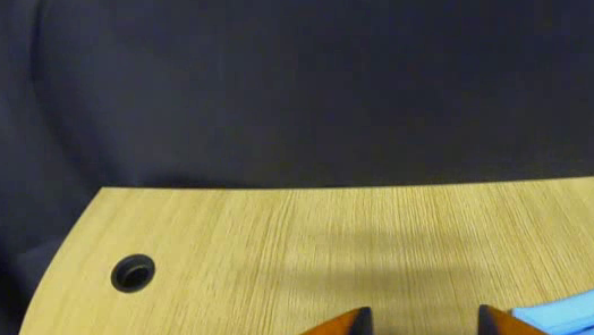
(1) what's the real distance the point at (524,256) to the point at (285,141)
(in m) Round it. Leave out the unit.
Solution: 0.26
(2) Tell me which of the point at (220,151) and the point at (524,256) sits nearer to the lens.
Solution: point at (524,256)
(3) Distance of the point at (285,141) from the lens? (in m) Round it. Leave out the unit.
Solution: 0.36
(4) Estimate depth: the point at (129,119). (in m) Round it. Leave out the unit.
Solution: 0.37
(5) Can you tell how far the point at (383,144) is from the camera? (in m) Round it. Leave out the unit.
Solution: 0.34
(6) How much more distant than the point at (549,55) is the point at (449,167)? (in m) Round it. Leave out the unit.
Solution: 0.12
(7) Say how far the point at (449,167) is from the point at (129,119). (in m) Round it. Leave out the unit.
Solution: 0.35
